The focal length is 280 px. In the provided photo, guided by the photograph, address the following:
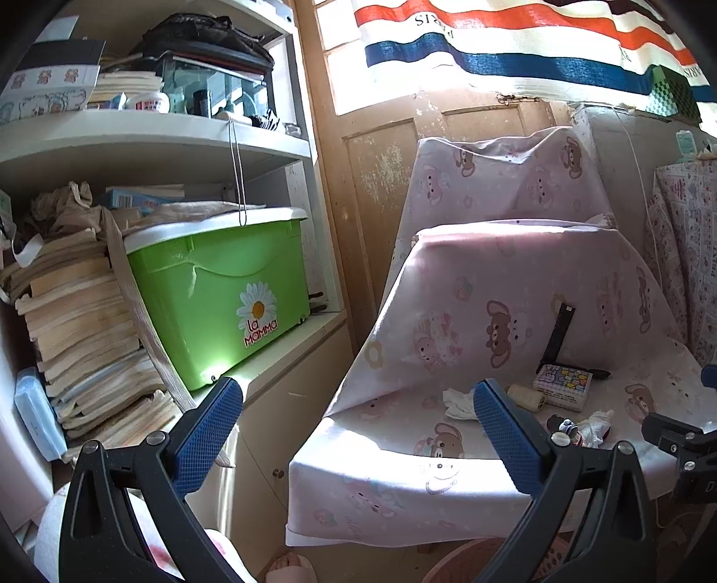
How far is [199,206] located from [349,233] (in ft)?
1.781

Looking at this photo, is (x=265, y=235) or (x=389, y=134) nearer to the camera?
(x=265, y=235)

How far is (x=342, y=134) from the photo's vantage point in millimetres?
745

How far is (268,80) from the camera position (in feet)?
1.930

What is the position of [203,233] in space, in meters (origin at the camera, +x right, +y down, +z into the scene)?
(-0.241, -0.103, 0.375)

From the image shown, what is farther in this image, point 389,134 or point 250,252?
point 389,134

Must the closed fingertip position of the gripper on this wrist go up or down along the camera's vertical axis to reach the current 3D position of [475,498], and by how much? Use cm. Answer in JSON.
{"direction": "down", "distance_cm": 14.0}

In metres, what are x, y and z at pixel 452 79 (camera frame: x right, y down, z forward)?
(0.269, -0.618, 0.556)

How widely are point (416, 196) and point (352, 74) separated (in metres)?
0.556

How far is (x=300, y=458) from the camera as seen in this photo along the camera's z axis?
0.267 metres

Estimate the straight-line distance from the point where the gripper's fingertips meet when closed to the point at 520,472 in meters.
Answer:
0.088

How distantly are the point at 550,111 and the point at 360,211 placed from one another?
64.7 centimetres

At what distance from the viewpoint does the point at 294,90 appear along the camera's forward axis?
569 millimetres

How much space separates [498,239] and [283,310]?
0.455 metres

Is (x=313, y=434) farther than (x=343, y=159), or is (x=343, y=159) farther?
(x=343, y=159)

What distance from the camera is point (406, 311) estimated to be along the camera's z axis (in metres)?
0.353

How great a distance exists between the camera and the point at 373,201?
790mm

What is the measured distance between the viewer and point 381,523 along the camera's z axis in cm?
22.7

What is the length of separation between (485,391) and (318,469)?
0.762 ft

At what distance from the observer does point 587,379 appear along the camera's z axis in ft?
0.768

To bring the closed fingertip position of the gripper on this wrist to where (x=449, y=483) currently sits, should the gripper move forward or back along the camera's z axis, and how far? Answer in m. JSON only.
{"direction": "forward", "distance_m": 0.071}

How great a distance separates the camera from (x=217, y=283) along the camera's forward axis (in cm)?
41.9

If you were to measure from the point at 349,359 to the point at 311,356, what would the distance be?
18.7cm

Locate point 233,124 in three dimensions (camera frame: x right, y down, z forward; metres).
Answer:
(-0.216, -0.305, 0.375)

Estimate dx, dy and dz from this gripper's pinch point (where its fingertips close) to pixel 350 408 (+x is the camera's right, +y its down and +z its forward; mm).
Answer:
(-8, 111, 218)

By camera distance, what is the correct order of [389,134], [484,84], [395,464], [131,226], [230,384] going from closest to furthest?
[230,384]
[395,464]
[131,226]
[484,84]
[389,134]

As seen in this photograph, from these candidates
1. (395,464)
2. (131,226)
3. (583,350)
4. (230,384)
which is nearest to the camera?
(230,384)
